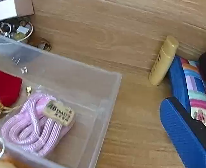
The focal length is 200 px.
how far apart the point at (17, 136) and the point at (138, 123)
(in metres)

0.194

Now find how far the point at (136, 90) is from the point at (97, 50). (in metres)

0.120

which is nearer, the point at (159, 141) or the point at (97, 50)

point at (159, 141)

